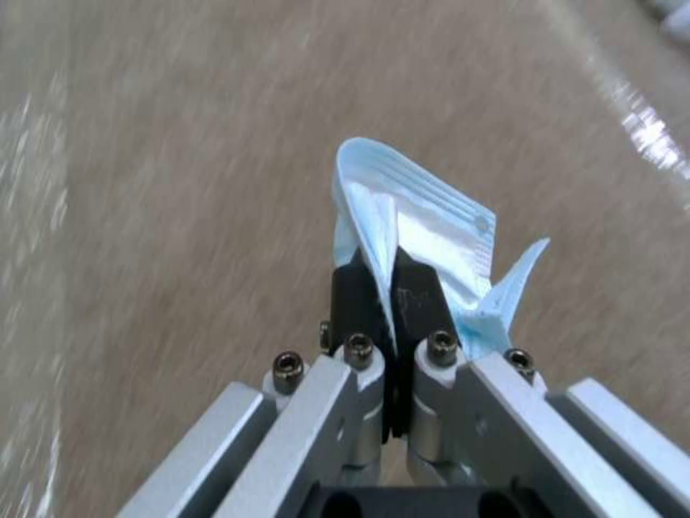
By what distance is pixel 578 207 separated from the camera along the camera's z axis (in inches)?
11.65

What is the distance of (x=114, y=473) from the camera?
167 mm

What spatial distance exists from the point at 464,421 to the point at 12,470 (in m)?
0.205

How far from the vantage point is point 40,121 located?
234 mm

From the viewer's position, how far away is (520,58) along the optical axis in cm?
36.5

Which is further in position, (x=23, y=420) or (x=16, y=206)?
(x=16, y=206)

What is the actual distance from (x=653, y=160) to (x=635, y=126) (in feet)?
0.113

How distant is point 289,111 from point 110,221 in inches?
5.45

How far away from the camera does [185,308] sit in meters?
0.204

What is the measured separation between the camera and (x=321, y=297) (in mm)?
222

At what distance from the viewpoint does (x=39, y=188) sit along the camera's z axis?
0.709ft

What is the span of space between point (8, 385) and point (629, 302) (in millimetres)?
397

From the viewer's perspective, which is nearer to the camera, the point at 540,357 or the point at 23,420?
the point at 23,420

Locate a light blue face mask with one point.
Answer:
[425,237]

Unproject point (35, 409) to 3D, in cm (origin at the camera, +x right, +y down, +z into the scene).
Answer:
(-15.5, 5.6, 17.2)

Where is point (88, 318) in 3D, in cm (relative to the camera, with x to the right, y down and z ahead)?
(-14.4, 2.5, 19.2)

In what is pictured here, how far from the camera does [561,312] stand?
0.255 m

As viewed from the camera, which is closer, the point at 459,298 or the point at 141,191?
the point at 459,298
